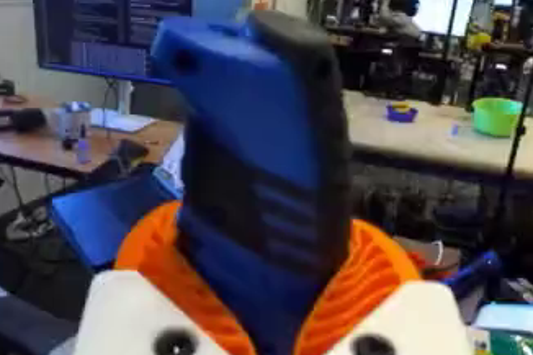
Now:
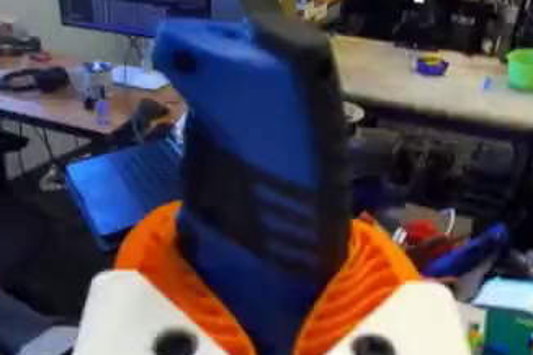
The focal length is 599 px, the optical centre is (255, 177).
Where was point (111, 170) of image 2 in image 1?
[98, 202]
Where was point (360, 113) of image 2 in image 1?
hidden
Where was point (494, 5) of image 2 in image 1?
[451, 62]
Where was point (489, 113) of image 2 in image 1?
[459, 155]
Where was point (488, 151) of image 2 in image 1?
[453, 199]
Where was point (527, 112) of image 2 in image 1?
[495, 154]
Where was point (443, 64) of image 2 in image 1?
[412, 111]
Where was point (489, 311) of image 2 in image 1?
[491, 332]
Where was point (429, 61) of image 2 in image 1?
[398, 108]
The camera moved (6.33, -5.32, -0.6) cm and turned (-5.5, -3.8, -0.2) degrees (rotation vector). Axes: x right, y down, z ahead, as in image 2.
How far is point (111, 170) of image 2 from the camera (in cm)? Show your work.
In image 1: (98, 202)
Lens distortion: small
Without the rotation = (98, 202) rotated by (5.5, 3.8, 0.2) degrees = (140, 144)
Shift in x = 140 − 111 = 29 px
Pixels from centre = 140 − 255 = -115 px
Depth = (focal length × move right − pixels from centre × move ahead) ÷ shift = (599 × 6.33 − (-115) × (-0.6)) ÷ 29 = (3791.67 − 69) ÷ 29 = 3722.67 ÷ 29 = 128.4 cm
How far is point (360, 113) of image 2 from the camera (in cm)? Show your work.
In image 1: hidden, so can't triangulate
Depth ≈ 178.9 cm
